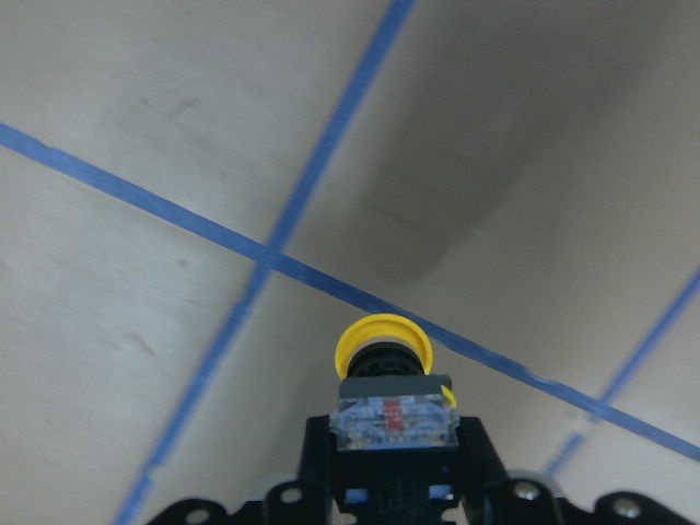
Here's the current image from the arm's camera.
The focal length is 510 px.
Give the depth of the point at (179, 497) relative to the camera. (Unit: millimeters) About 318 millimeters.
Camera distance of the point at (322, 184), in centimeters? About 26.5 centimeters.
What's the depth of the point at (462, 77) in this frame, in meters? About 0.256 meters.
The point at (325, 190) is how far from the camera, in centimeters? About 26.6 centimeters.
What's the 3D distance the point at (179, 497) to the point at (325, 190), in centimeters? About 21.4 centimeters.
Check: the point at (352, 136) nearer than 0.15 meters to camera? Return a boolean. False
